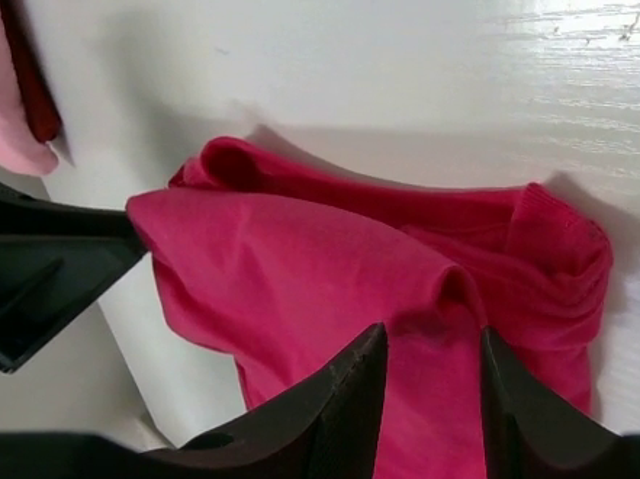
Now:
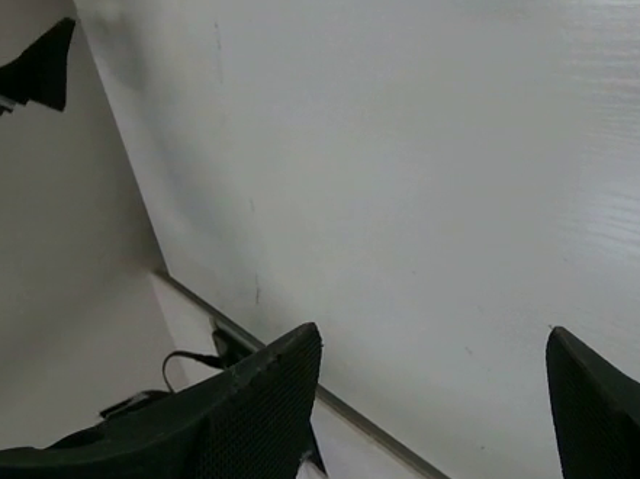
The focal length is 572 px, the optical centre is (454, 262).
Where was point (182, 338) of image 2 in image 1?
hidden
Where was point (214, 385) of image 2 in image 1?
on the gripper
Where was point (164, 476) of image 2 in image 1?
on the gripper
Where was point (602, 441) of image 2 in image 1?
on the gripper
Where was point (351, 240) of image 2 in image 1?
out of view
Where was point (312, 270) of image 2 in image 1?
out of view
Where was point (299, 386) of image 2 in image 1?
on the gripper
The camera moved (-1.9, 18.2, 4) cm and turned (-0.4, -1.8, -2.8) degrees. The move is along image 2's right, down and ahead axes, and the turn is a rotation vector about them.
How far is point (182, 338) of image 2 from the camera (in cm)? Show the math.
Match in image 1: hidden, so can't triangulate
Depth by eye ≈ 79.6 cm
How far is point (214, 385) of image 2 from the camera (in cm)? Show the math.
Match in image 1: it moves with the camera, so can't triangulate
Depth by eye ≈ 10.1 cm
